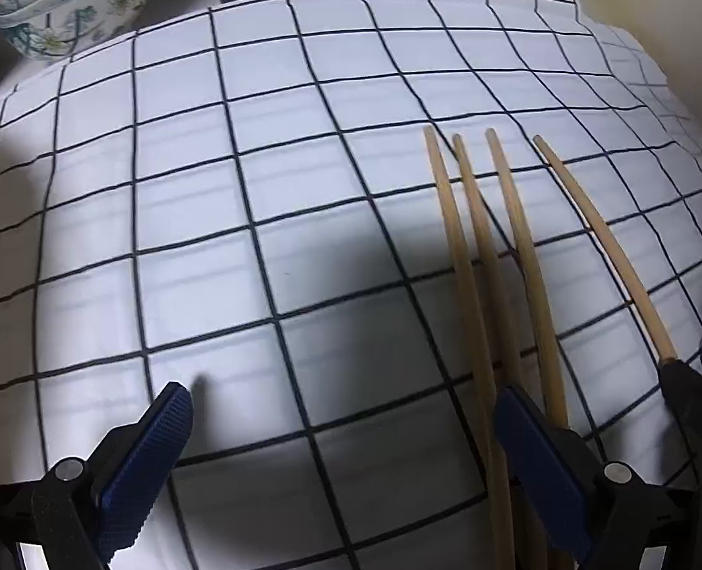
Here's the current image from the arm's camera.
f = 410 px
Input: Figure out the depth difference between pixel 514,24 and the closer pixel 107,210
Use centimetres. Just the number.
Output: 8.0
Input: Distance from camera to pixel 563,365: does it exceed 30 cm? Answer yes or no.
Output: no
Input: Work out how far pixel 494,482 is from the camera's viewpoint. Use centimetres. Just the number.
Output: 11.2
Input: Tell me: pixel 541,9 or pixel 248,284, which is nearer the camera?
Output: pixel 248,284
